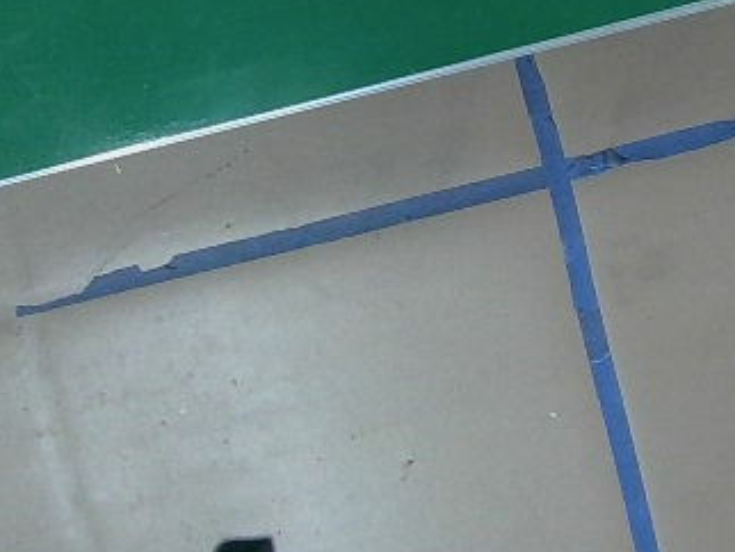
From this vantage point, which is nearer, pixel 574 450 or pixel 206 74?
pixel 206 74

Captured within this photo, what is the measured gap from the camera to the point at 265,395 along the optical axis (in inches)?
19.59

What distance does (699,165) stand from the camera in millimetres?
449

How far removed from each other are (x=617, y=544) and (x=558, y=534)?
27 mm

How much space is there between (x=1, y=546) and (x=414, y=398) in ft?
0.670

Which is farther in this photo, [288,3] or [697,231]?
[697,231]

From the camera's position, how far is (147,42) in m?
0.405

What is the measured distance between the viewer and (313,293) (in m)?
0.487

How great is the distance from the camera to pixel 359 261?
0.481m

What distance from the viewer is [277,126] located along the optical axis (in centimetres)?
47.8

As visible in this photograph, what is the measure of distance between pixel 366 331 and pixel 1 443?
6.95 inches

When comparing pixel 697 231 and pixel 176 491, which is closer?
pixel 697 231

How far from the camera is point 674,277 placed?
1.504ft

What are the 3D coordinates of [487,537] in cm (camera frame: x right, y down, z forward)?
(5.5, 11.8, 49.0)

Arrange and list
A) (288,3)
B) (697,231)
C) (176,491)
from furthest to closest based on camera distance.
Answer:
1. (176,491)
2. (697,231)
3. (288,3)

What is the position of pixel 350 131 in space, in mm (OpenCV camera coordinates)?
(-8, -65, 473)

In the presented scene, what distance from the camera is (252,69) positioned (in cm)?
39.9

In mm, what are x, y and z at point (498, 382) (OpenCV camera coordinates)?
(59, 48, 479)

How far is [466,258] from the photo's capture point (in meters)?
0.473

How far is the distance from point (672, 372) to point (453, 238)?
115 millimetres

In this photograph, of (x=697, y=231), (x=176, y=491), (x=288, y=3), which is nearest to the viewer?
(x=288, y=3)

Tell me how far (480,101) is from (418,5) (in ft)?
0.282

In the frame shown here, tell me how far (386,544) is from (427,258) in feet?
0.434
